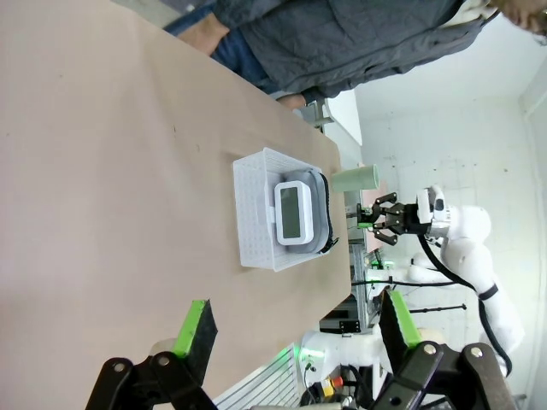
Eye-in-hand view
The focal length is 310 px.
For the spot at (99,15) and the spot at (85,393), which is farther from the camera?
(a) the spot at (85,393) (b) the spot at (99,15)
(b) the spot at (99,15)

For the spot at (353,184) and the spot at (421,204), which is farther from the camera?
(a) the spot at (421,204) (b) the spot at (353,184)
(b) the spot at (353,184)

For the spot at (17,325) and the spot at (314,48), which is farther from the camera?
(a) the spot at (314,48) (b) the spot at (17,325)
(a) the spot at (314,48)

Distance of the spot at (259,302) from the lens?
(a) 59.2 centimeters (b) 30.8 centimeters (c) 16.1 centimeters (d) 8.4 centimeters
(a) 59.2 centimeters

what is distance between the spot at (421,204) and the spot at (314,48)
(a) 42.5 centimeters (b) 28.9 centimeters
(a) 42.5 centimeters

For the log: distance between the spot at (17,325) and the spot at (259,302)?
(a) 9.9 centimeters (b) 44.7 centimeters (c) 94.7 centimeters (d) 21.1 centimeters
(b) 44.7 centimeters

